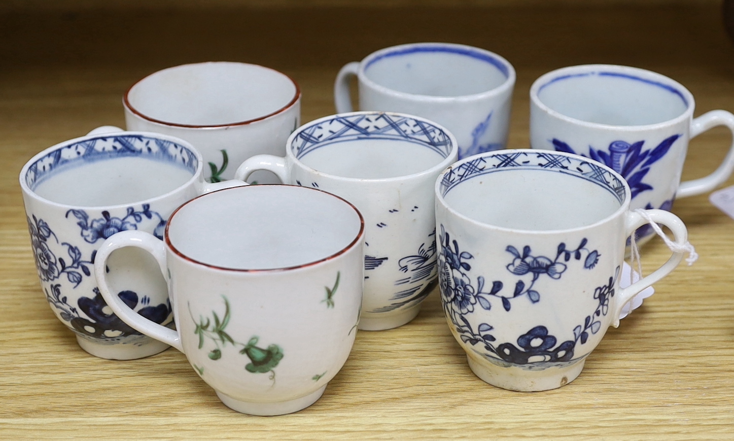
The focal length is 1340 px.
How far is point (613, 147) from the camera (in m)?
0.495
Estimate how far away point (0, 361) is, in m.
0.456
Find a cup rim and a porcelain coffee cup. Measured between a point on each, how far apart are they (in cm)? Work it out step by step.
Cup rim: at (532, 232), depth ≈ 40.6 cm
Porcelain coffee cup: at (257, 291), depth ≈ 39.4 cm
Difference across the image ≈ 8.4 cm
Depth difference = 40.6 − 39.4 = 1.2 cm
Straight-line distance = √(difference across the image² + depth difference²) = √(8.4² + 1.2²) = 8.5 cm
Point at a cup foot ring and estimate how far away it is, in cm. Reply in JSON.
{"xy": [524, 376], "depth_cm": 43.6}
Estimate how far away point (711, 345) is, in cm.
46.2
